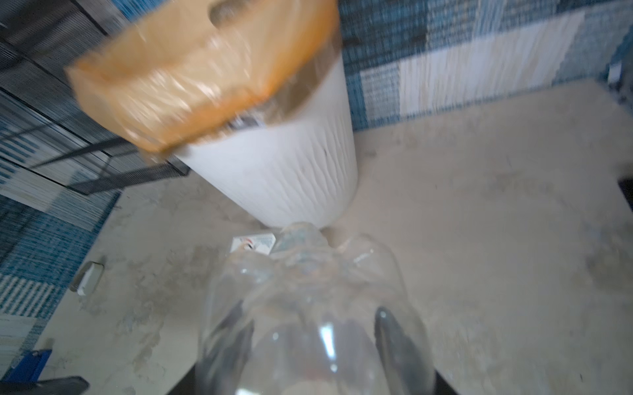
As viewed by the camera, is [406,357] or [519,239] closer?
[406,357]

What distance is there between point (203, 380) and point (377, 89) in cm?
47.2

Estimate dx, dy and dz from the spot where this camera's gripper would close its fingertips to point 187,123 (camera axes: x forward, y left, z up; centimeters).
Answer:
(7.6, 9.5, 10.1)

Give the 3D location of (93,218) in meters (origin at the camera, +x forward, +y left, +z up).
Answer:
(0.651, 0.642, -0.064)

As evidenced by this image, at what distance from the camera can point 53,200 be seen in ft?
1.891

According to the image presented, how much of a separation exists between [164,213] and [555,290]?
71.5 centimetres

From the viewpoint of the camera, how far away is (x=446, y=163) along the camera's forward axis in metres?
0.380

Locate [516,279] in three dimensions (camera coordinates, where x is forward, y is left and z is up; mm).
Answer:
(272, -248, -97)

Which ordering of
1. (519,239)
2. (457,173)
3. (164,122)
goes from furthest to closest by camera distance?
(457,173) > (519,239) > (164,122)

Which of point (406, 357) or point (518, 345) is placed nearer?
point (406, 357)

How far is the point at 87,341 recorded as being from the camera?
1.412ft

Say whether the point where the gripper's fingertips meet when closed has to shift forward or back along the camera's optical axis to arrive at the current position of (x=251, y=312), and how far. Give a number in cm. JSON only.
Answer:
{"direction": "back", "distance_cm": 2.5}

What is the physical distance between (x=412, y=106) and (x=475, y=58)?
117 millimetres

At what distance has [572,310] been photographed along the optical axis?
9.59 inches

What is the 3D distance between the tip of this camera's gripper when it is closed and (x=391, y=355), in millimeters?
33

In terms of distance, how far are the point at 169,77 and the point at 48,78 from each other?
1.844 feet

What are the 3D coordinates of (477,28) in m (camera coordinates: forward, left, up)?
(0.348, -0.256, 0.244)

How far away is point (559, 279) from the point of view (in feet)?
0.851

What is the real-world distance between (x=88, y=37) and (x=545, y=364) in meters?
0.745

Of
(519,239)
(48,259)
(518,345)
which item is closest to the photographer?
(518,345)

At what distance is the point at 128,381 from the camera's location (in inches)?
14.29

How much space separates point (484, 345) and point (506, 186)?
0.210 metres

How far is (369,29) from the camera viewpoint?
360mm

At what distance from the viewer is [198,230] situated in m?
0.487

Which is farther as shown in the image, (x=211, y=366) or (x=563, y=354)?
(x=563, y=354)

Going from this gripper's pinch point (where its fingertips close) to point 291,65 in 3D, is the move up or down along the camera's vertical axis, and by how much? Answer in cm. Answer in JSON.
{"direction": "up", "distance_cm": 14.3}

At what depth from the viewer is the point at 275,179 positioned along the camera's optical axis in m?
0.258
